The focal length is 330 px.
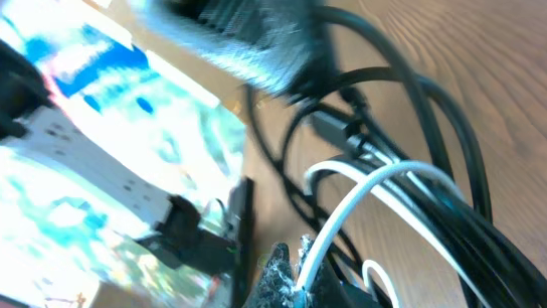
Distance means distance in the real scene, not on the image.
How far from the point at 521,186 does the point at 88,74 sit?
3.480ft

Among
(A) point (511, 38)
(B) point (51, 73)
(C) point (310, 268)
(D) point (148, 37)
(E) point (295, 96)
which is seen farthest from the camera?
(B) point (51, 73)

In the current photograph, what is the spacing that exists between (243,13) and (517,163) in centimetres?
26.6

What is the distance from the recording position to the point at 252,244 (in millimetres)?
554

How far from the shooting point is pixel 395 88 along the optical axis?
0.465 metres

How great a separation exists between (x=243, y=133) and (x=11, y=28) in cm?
68.1

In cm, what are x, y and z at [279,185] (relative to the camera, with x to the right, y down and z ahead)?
(1.1, 5.8, 59.8)

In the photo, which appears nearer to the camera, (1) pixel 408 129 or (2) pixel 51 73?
(1) pixel 408 129

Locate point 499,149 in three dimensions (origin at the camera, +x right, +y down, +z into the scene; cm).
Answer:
(20.1, -0.4, 28.0)

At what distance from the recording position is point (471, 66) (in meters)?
0.363

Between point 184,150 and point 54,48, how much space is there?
0.454 m

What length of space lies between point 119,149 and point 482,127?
108.3 cm

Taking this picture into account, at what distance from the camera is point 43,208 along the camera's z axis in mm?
1227

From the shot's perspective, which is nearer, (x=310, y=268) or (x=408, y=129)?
(x=310, y=268)

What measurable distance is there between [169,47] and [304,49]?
914mm

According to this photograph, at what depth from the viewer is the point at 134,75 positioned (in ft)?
3.182

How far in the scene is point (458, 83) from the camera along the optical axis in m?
0.367

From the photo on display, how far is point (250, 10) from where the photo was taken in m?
0.105

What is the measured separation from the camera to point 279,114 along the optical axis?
2.664ft

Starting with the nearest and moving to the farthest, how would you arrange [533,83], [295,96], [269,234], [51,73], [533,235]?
[295,96], [533,235], [533,83], [269,234], [51,73]

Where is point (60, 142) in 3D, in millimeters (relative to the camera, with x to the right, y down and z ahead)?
(-244, -13, 385)

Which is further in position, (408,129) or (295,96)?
(408,129)

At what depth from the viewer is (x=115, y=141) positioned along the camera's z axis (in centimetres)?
109.9
